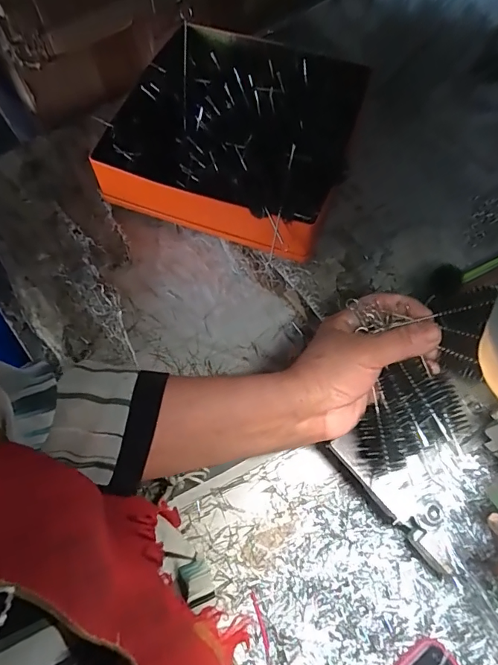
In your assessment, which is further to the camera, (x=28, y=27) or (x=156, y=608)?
(x=28, y=27)

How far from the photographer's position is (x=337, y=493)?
388 millimetres

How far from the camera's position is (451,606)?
1.125 ft

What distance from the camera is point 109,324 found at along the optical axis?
44.7 centimetres

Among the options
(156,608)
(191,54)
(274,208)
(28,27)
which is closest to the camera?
(156,608)

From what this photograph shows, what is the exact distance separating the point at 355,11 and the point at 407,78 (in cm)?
15.6

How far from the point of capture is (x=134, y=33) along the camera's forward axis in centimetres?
53.3

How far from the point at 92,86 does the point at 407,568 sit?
630 mm

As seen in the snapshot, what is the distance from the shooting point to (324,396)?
299 mm

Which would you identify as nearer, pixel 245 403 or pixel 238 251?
pixel 245 403

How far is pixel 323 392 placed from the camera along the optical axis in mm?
298

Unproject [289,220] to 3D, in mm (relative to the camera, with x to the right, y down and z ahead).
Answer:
(39, -107, 420)

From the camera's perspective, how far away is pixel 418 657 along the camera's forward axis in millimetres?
331

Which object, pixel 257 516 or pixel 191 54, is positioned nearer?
pixel 257 516

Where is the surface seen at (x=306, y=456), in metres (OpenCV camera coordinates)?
(0.051, 0.111, 0.401)

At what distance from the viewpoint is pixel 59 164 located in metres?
0.529

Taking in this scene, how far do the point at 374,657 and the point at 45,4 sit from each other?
0.690 meters

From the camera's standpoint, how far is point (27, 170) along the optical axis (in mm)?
520

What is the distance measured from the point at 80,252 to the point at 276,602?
386mm

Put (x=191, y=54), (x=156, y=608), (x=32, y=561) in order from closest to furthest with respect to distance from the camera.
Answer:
(x=32, y=561) → (x=156, y=608) → (x=191, y=54)

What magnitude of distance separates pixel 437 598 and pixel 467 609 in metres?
0.024

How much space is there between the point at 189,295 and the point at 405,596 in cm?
33.2

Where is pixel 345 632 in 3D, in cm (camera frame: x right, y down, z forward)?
(7.4, 23.2, 34.7)
